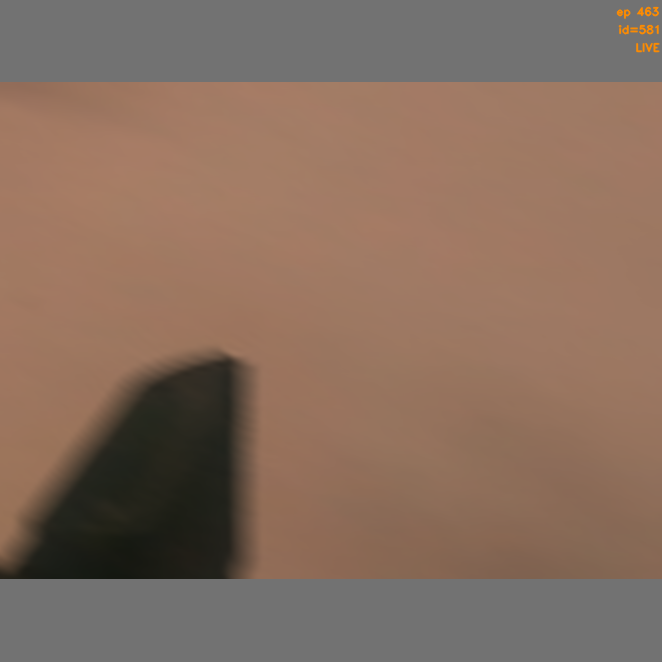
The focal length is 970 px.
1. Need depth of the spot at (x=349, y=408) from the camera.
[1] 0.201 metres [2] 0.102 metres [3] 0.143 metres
[1] 0.201 metres
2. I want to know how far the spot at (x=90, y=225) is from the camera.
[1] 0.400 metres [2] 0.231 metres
[2] 0.231 metres
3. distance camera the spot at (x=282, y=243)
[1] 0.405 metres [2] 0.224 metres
[2] 0.224 metres
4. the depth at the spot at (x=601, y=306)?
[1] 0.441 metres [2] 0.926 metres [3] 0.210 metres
[3] 0.210 metres
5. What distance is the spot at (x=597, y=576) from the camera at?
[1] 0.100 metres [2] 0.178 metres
[2] 0.178 metres
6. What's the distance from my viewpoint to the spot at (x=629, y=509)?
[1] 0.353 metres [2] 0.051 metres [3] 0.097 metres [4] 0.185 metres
[4] 0.185 metres
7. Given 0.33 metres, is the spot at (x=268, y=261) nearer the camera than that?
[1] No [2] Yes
[2] Yes
